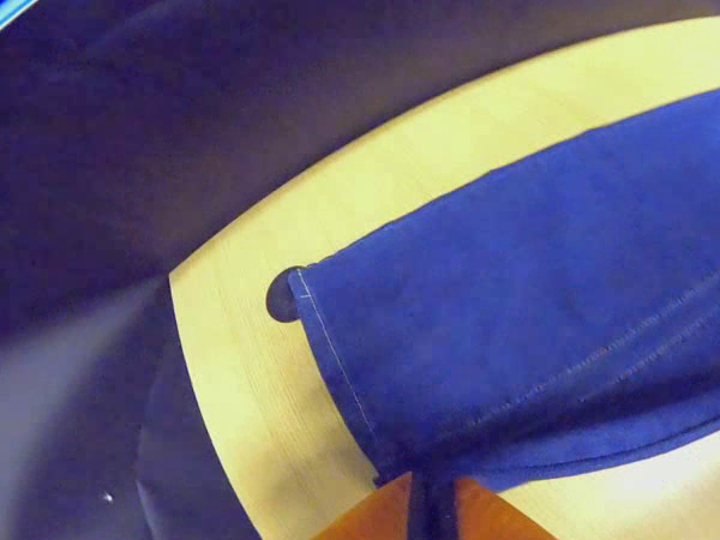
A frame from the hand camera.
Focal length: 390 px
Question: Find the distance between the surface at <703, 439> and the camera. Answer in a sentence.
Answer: The depth is 14.4 cm.

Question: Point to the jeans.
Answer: <612, 274>

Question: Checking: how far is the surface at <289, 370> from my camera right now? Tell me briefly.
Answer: 30.5 cm or so.

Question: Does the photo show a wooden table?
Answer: yes

